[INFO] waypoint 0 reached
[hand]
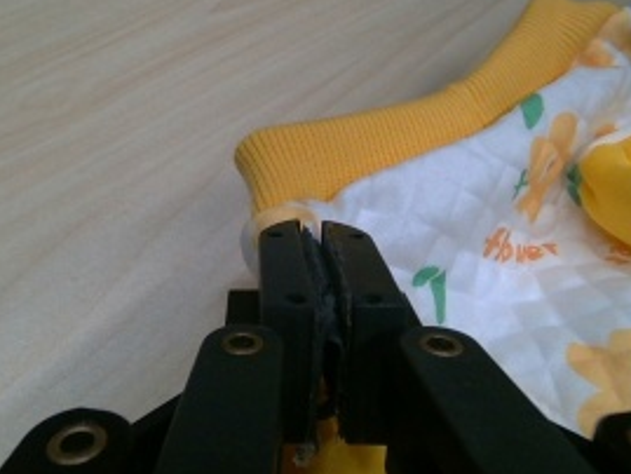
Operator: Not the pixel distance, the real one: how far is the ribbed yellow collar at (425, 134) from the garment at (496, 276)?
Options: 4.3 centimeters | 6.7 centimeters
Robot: 4.3 centimeters
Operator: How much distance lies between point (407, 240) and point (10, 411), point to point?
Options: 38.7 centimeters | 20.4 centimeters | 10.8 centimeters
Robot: 10.8 centimeters
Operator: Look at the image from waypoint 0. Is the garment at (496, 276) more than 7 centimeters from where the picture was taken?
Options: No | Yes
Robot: Yes
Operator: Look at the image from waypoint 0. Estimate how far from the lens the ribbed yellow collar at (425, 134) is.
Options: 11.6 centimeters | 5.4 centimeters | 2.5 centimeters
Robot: 11.6 centimeters
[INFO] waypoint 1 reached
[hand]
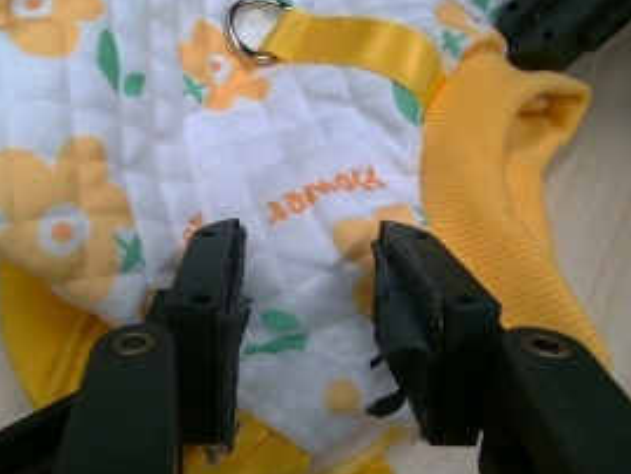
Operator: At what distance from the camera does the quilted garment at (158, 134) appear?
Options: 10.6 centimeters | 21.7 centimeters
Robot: 10.6 centimeters
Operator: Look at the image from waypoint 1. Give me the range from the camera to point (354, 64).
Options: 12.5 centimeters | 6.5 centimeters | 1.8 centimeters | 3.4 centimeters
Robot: 12.5 centimeters
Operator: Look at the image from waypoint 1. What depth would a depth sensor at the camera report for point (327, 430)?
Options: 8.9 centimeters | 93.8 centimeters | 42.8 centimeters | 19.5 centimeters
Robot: 8.9 centimeters
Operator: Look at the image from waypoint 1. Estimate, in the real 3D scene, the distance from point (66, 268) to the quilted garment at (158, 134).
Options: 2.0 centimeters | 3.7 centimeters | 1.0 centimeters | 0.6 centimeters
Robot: 3.7 centimeters
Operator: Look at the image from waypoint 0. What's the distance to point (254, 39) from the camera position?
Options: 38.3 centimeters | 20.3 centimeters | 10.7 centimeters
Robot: 20.3 centimeters
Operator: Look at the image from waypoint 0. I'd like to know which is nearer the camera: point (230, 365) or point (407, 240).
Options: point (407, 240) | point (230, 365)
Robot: point (230, 365)
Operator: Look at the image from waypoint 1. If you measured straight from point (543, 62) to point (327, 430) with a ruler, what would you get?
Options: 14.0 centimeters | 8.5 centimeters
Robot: 14.0 centimeters
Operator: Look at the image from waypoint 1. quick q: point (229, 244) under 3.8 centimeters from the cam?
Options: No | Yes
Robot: No
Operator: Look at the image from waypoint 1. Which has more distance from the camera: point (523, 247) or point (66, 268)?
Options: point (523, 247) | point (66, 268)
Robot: point (523, 247)
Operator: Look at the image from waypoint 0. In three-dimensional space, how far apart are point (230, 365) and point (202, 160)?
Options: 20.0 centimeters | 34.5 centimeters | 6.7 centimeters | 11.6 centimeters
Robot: 11.6 centimeters
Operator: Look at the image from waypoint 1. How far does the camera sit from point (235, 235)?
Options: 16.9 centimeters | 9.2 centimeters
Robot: 9.2 centimeters
